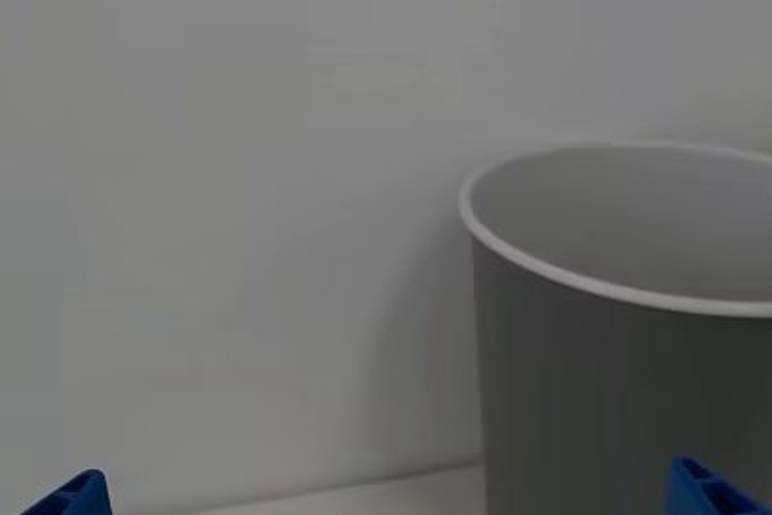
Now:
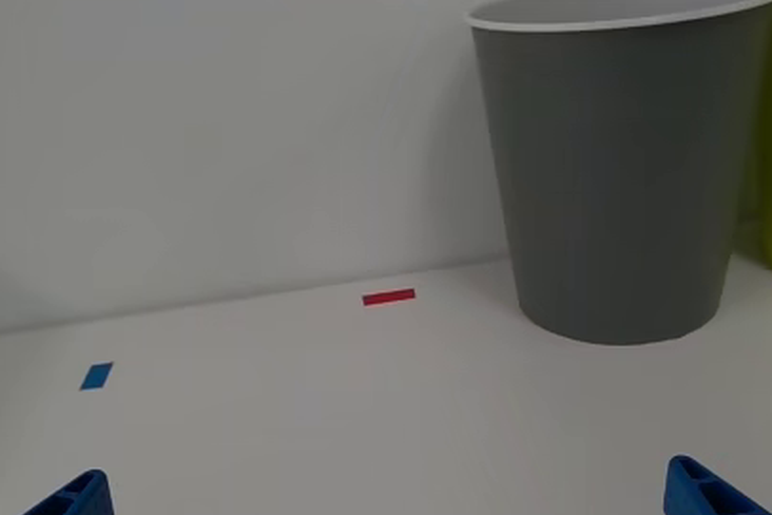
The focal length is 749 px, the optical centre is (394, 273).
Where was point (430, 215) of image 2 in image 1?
[374, 418]
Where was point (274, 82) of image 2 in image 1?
[168, 247]
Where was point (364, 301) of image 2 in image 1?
out of view
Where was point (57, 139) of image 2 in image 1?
out of view
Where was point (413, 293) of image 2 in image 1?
out of view
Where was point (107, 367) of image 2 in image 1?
out of view
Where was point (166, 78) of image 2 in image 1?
out of view
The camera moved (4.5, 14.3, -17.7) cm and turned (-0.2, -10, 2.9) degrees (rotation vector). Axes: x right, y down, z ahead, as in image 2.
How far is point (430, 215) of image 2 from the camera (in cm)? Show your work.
Match in image 1: (374, 418)
Lens distortion: small
Corrected for the turn = (374, 418) rotated by (0.2, 10, -2.9) degrees = (513, 414)
Disparity in y = 414 - 215 = 199 px
Pixels from centre = 414 - 273 = 141 px
Depth = (focal length × move down - pixels from centre × move ahead) / disparity = (749 × 14.3 - 141 × (-17.7)) / 199 = (10710.7 - (-2495.7)) / 199 = 13206.4 / 199 = 66.4 cm
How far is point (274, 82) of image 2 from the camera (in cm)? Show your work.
Match in image 1: (168, 247)
Lens distortion: small
Corrected for the turn = (168, 247) rotated by (0.2, 10, -2.9) degrees = (304, 253)
Disparity in y = 253 - 82 = 171 px
Pixels from centre = 253 - 273 = -20 px
Depth = (focal length × move down - pixels from centre × move ahead) / disparity = (749 × 14.3 - (-20) × (-17.7)) / 171 = (10710.7 - 354) / 171 = 10356.7 / 171 = 60.6 cm
